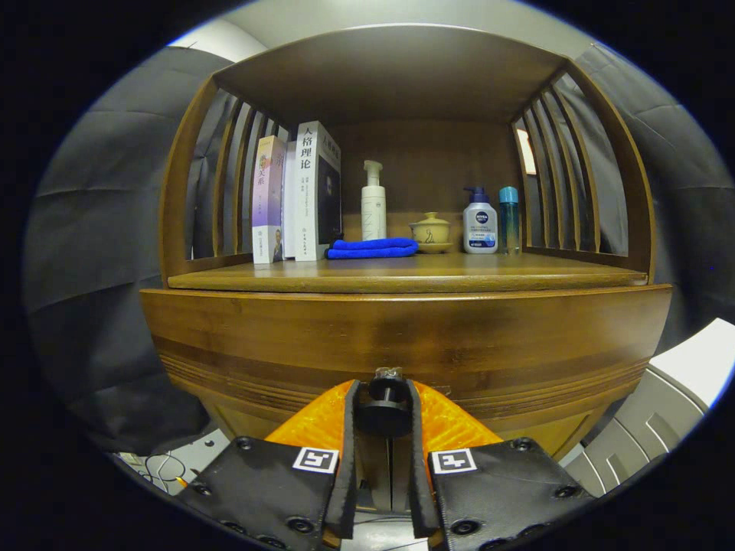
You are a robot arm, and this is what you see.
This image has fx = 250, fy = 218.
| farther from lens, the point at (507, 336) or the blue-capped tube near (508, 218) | blue-capped tube near (508, 218) |
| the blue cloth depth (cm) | 37.8 |
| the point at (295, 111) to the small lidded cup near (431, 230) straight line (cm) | 42.8 |
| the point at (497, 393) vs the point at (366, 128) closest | point at (497, 393) |
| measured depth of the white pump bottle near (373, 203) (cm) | 42.7 |
